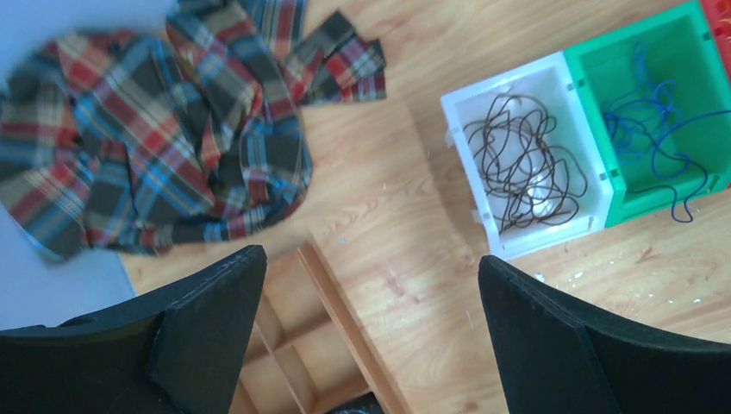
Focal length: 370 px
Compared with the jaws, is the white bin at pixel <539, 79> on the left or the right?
From what I can see, right.
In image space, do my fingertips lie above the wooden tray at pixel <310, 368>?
Yep.
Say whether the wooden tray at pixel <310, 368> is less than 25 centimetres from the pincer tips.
Nope
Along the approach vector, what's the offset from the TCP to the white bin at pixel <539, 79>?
Roughly 0.254 metres.
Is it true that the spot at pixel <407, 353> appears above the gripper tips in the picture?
Nope.
